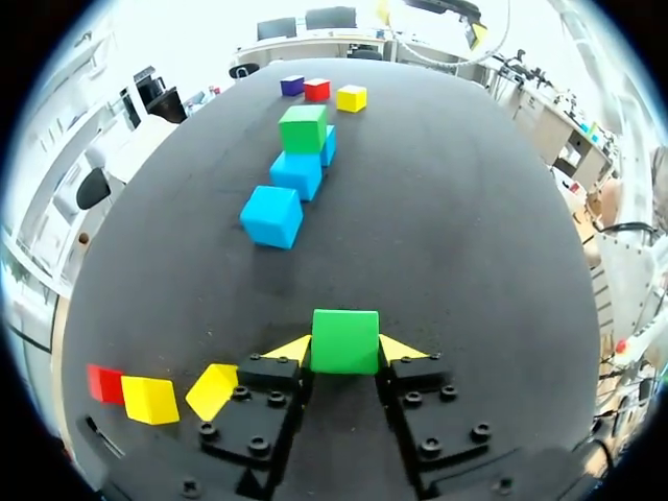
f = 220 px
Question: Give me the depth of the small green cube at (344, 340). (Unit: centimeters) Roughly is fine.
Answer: roughly 10 centimeters

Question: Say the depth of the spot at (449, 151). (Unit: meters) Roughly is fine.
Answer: roughly 0.21 meters

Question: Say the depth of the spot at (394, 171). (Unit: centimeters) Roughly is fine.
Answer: roughly 19 centimeters

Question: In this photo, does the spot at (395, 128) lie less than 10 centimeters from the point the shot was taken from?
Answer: nope

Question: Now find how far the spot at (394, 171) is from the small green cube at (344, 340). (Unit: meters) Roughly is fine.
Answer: roughly 0.16 meters

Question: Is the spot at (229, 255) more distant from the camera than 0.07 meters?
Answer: yep

